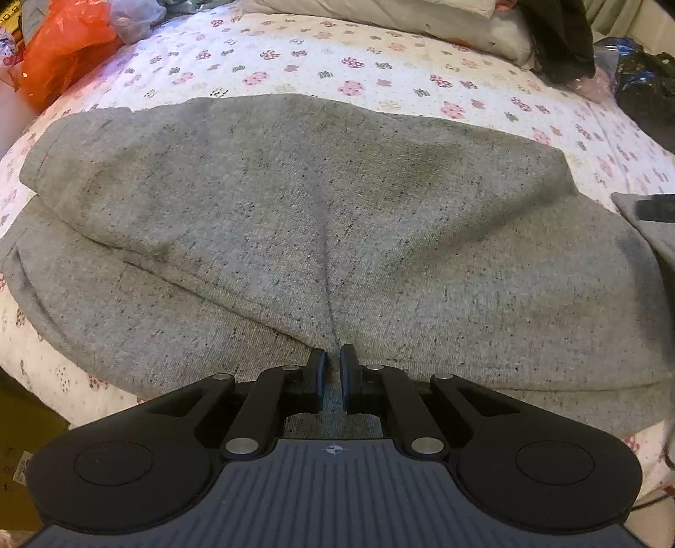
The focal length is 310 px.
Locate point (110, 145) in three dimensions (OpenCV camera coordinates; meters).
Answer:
(-0.162, -0.098, 0.168)

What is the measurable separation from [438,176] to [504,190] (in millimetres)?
44

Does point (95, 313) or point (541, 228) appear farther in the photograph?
point (541, 228)

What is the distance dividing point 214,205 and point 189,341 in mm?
76

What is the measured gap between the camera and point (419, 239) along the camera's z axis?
165mm

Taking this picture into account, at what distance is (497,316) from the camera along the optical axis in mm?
154

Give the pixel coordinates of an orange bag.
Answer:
(63, 47)

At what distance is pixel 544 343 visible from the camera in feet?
0.483

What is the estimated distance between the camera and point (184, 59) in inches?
13.35

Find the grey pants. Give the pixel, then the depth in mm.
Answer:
(295, 219), 163 mm

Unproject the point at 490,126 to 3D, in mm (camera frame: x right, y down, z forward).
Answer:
(163, -161, 270)

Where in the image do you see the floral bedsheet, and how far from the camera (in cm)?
(295, 55), 32.7 cm

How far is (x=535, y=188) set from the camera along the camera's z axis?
17.5 cm

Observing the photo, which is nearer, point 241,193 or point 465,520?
point 465,520

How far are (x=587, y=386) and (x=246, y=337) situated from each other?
0.643 feet

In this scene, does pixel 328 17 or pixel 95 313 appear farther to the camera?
pixel 328 17

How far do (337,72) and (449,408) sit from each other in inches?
14.20

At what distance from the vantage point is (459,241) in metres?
0.170

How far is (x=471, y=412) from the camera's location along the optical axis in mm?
73

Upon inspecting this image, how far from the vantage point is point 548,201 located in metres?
0.187
